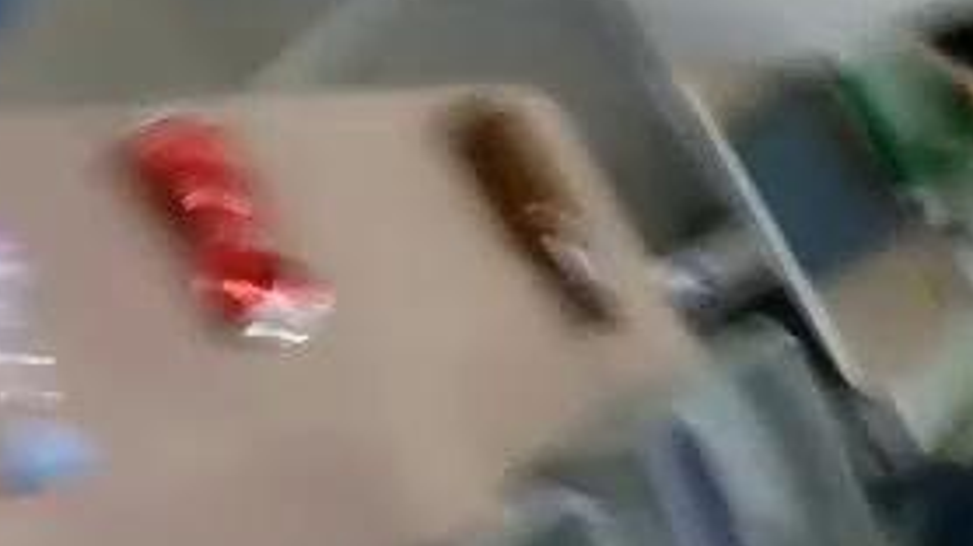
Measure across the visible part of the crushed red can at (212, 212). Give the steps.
Real size ≈ 14.6 cm
Opposite edges: (153, 119), (293, 340)
Apparent size = √((293 − 153)² + (340 − 119)²) = 262 px
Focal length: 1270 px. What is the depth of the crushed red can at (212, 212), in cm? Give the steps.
Distance from the camera = focal length × real size / apparent size = 1270 × 14.6 / 262 = 70.8 cm
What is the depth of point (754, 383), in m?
0.99
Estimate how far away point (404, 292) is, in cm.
83.3
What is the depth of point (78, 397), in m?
0.60
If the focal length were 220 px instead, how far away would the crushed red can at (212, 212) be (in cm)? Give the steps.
Distance from the camera = focal length × real size / apparent size = 220 × 14.6 / 262 = 12.3 cm
